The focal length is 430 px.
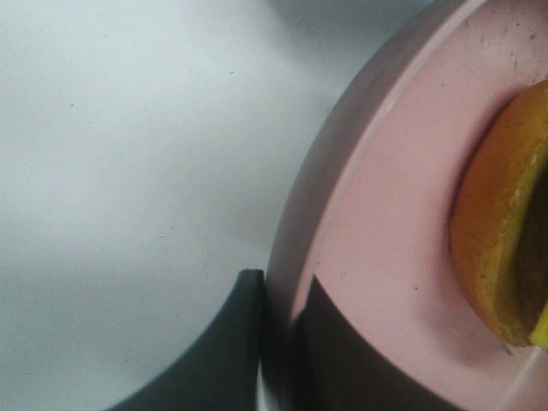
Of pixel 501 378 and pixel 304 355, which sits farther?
pixel 501 378

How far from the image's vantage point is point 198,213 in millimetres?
253

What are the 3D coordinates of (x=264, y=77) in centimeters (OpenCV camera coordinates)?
(-0.6, -6.8, 26.0)

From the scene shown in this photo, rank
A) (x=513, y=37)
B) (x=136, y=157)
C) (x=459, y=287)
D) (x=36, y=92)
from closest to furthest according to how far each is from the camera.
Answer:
(x=513, y=37), (x=459, y=287), (x=36, y=92), (x=136, y=157)

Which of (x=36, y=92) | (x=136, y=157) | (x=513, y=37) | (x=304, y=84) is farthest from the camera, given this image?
(x=304, y=84)

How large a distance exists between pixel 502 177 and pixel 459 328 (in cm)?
5.6

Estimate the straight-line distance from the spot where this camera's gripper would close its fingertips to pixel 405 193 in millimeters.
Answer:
51

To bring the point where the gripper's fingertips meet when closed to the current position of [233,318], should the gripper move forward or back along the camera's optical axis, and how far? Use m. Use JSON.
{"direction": "back", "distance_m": 0.032}

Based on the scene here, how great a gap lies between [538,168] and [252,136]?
0.165 m

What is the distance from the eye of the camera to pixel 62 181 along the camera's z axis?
208 millimetres

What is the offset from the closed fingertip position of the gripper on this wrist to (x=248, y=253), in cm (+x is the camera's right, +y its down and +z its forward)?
(-1.7, 1.2, 16.1)

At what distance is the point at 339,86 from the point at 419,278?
0.184 m

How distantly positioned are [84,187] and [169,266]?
67 mm

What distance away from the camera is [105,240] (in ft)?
0.740

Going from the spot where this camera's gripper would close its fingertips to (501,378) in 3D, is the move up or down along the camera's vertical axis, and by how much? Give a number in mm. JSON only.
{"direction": "down", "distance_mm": 41}

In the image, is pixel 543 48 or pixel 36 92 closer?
pixel 543 48

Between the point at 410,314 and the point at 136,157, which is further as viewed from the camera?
the point at 136,157

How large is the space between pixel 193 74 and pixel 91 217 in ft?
0.305

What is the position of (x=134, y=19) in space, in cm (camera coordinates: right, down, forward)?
(-6.9, -8.3, 21.2)

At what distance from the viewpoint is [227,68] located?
0.804 ft

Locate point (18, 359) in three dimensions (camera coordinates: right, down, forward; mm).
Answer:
(-126, 84, 213)

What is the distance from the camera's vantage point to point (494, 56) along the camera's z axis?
12.8 cm

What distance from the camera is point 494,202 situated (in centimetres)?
13.5

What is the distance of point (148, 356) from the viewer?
0.837 feet

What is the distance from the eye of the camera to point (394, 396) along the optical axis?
2.46 inches

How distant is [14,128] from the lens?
19.2 centimetres

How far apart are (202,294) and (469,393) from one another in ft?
0.524
